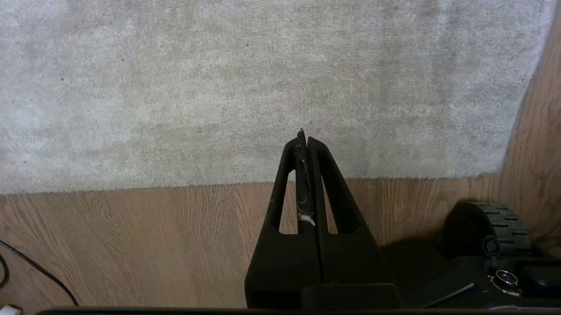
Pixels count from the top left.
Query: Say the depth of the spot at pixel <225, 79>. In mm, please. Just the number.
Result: 452
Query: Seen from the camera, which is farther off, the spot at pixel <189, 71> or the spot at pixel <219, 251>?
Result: spot at pixel <219, 251>
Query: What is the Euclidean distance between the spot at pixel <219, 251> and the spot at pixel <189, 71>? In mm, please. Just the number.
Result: 381
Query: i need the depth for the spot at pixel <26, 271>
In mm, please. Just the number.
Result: 697
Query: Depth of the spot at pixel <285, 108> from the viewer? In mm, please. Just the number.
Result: 467
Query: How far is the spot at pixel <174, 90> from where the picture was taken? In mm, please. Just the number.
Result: 464
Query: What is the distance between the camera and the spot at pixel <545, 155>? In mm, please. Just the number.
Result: 491
